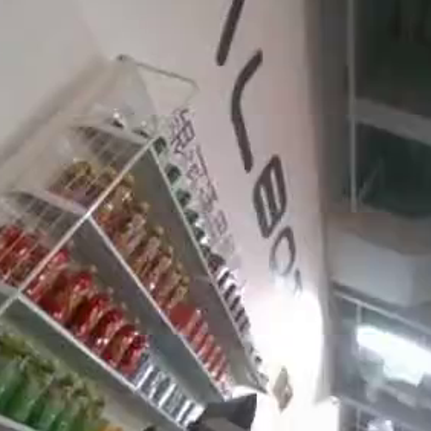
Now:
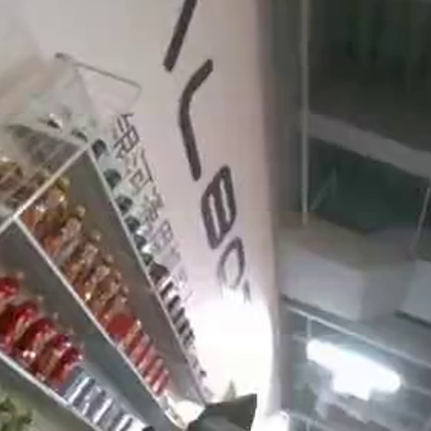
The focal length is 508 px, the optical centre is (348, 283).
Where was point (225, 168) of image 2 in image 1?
[275, 158]
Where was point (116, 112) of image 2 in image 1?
[174, 109]
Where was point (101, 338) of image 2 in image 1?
[166, 328]
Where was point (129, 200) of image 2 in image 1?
[187, 194]
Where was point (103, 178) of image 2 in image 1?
[164, 173]
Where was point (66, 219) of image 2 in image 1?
[132, 214]
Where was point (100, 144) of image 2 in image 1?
[160, 141]
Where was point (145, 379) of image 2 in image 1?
[205, 365]
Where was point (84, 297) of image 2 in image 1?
[150, 288]
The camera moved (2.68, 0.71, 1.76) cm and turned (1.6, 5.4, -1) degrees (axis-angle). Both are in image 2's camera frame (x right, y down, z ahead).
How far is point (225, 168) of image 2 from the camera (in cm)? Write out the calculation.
In image 1: (275, 158)
Lens distortion: small
Without the rotation = (275, 158) rotated by (-1.6, -5.4, 1) degrees = (228, 169)
Disparity in x = 228 - 225 = 3 px, too small to triangulate
Estimated depth ≈ 351.9 cm
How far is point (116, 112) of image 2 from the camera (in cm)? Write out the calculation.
In image 1: (174, 109)
Lens distortion: small
Without the rotation = (174, 109) rotated by (-1.6, -5.4, 1) degrees = (124, 115)
Disparity in x = 124 - 116 = 8 px, too small to triangulate
Estimated depth ≈ 218.6 cm
